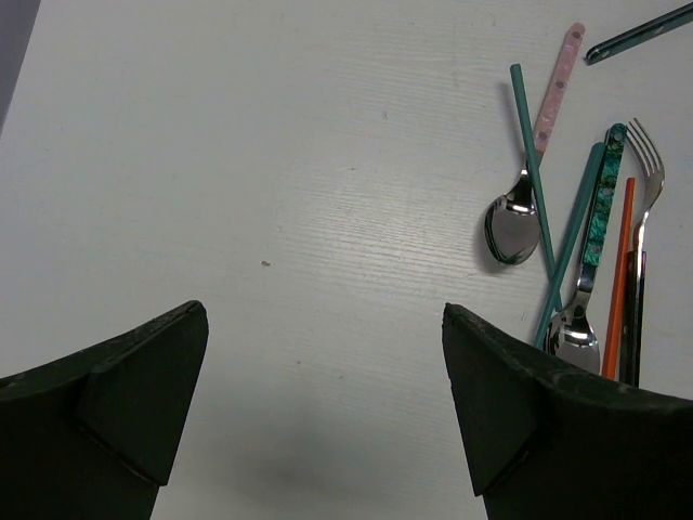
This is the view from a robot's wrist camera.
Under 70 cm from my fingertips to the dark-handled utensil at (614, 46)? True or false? true
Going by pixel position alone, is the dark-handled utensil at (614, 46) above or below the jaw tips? above
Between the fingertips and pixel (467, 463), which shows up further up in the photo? the fingertips
